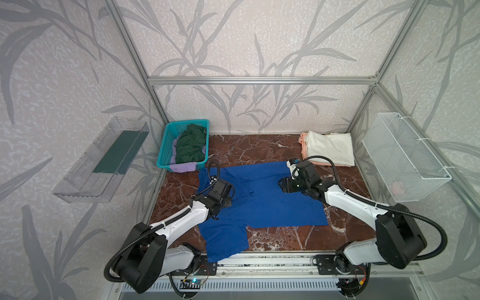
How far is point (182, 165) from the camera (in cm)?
97.1
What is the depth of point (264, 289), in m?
0.705
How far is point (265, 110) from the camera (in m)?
1.144
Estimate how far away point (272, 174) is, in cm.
102.4
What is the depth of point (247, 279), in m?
0.727
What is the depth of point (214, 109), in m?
1.139
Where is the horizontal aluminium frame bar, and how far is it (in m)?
(357, 80), 0.966 m
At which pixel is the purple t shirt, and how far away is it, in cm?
(181, 167), 94.5 cm
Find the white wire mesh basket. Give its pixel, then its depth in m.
(406, 174), 0.789 m
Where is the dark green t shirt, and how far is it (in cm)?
(190, 144), 108.7 cm
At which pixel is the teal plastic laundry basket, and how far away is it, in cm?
(172, 129), 117.7 cm
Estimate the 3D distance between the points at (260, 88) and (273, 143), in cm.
35.4
